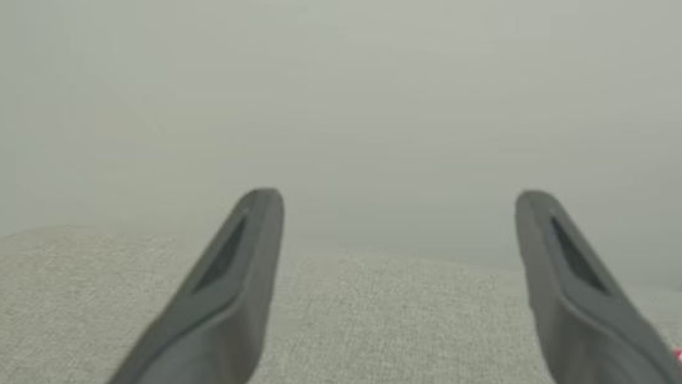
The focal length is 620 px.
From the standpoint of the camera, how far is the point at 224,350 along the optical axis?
80 millimetres

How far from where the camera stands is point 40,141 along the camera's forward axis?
2.715ft

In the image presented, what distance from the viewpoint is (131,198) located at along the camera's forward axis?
0.830 metres

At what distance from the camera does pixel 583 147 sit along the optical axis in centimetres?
64.9

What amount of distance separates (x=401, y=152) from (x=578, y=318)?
2.082 ft

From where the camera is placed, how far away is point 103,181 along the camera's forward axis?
82.9 cm

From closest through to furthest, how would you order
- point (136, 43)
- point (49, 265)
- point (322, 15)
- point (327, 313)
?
1. point (327, 313)
2. point (49, 265)
3. point (322, 15)
4. point (136, 43)

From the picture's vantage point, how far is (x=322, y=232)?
77.2cm

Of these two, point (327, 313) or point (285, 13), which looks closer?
point (327, 313)

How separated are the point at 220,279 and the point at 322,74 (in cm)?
62.2

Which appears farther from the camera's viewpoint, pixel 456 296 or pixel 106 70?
pixel 106 70

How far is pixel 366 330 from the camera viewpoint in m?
0.346

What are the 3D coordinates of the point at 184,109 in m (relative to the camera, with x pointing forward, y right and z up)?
(0.754, -0.183, 0.097)

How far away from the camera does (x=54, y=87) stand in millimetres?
786

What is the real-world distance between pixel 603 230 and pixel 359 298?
1.368 feet

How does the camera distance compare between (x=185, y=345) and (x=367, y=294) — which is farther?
(x=367, y=294)

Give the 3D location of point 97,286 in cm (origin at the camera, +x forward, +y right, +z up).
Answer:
(39.5, -14.5, -5.7)

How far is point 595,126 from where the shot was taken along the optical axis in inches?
25.04

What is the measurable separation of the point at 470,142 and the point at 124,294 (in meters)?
0.416

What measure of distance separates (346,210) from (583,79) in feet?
1.028

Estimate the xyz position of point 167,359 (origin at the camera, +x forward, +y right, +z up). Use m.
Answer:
(0.074, -0.020, -0.019)

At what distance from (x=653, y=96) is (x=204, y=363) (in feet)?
2.107

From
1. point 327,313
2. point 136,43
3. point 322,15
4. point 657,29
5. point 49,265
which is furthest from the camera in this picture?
point 136,43
